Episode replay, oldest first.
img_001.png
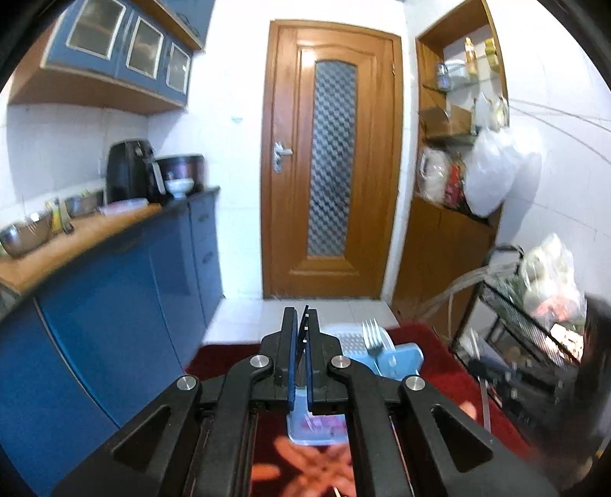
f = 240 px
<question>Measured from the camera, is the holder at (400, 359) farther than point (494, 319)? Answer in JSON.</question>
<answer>{"value": false}</answer>
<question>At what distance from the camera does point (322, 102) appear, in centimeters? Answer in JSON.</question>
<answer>{"value_cm": 124.6}</answer>
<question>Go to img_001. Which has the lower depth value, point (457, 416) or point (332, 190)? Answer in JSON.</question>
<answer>{"value": "point (457, 416)"}</answer>
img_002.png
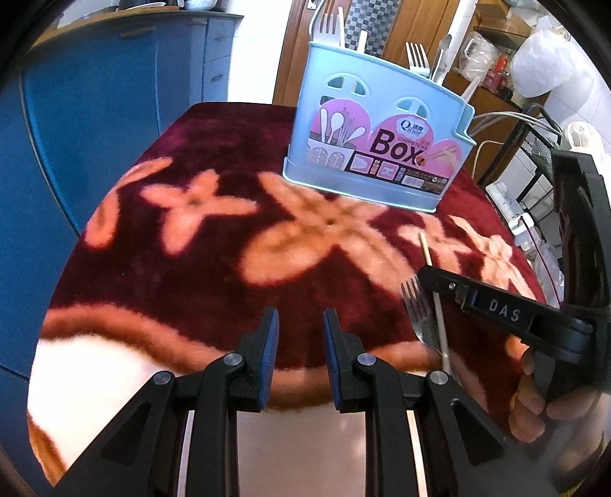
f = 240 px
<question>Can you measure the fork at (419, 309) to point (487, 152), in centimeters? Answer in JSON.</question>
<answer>{"value_cm": 88.8}</answer>
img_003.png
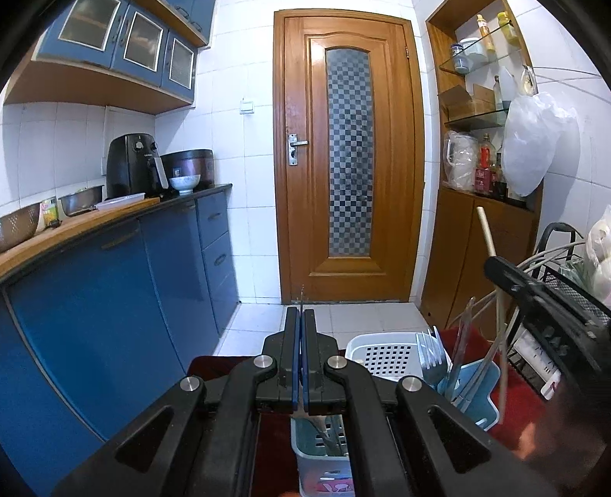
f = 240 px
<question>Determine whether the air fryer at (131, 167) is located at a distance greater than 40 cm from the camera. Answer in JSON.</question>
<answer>{"value": true}</answer>
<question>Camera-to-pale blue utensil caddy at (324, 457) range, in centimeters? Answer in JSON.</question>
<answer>{"value_cm": 10.4}</answer>
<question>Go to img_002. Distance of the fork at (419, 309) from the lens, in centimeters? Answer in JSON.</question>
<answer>{"value_cm": 16.3}</answer>
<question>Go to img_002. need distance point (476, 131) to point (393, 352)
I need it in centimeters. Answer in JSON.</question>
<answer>{"value_cm": 52.9}</answer>
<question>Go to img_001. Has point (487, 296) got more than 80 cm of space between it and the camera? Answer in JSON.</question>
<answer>{"value": false}</answer>
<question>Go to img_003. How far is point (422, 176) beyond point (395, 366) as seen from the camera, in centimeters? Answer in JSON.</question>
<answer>{"value_cm": 93.7}</answer>
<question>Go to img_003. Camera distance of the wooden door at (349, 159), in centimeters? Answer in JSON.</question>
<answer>{"value_cm": 126.2}</answer>
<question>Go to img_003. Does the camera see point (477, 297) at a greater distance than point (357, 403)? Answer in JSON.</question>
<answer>{"value": true}</answer>
